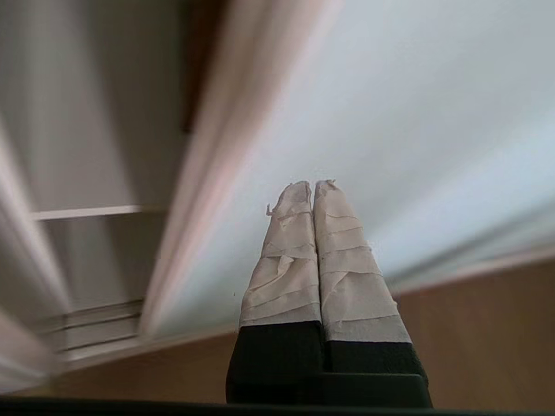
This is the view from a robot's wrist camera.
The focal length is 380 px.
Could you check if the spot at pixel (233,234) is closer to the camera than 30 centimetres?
no
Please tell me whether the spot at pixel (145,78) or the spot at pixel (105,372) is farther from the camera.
the spot at pixel (105,372)
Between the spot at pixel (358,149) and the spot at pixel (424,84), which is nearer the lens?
the spot at pixel (424,84)
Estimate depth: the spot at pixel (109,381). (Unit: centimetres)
81.9 centimetres
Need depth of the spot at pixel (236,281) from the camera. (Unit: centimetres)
54.3 centimetres
